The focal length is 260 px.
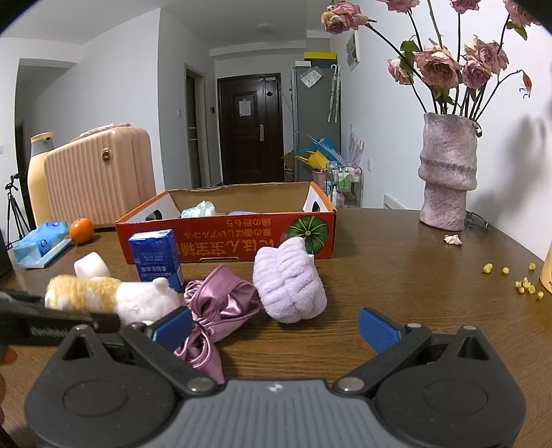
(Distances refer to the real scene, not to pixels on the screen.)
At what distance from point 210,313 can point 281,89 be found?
481.3cm

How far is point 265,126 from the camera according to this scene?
14.258 ft

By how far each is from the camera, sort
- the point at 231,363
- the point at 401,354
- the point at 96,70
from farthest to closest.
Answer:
the point at 96,70, the point at 231,363, the point at 401,354

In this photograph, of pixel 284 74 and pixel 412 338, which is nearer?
pixel 412 338

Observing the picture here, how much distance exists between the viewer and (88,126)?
2291 mm

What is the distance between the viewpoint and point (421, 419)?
0.125 ft

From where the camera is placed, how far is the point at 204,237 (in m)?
0.344

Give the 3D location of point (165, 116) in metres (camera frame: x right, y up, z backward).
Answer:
(-1.271, 1.516, -2.459)

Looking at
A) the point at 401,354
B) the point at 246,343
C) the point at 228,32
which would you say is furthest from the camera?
the point at 228,32

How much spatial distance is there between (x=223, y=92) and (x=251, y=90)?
1.750 ft

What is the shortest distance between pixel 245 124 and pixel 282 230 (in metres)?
4.642

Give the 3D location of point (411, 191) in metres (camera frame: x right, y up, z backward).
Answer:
(0.632, 0.271, -1.070)

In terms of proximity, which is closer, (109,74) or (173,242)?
(173,242)

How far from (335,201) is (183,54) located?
2890 millimetres

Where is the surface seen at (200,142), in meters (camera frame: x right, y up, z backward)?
(-1.211, 1.701, -3.727)

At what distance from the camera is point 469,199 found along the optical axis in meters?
0.602

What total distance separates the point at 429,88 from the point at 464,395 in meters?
0.512

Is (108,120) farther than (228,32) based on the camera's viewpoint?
No

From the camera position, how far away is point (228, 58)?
12.200 feet

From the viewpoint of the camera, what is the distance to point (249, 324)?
0.797 ft

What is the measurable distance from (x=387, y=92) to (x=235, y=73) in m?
3.824

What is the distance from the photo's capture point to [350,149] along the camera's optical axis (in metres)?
2.252

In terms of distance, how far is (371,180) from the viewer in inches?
67.15
